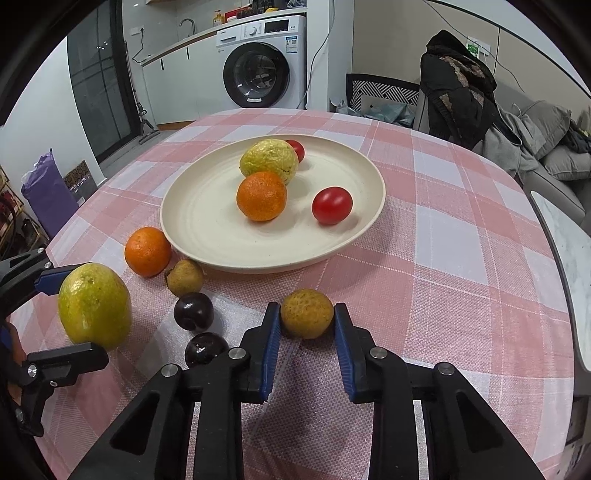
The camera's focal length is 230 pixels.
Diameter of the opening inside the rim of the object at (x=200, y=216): 18.8 centimeters
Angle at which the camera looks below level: 47 deg
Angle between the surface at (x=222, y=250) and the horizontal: 8 deg
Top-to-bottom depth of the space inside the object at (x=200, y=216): 2.3 centimeters
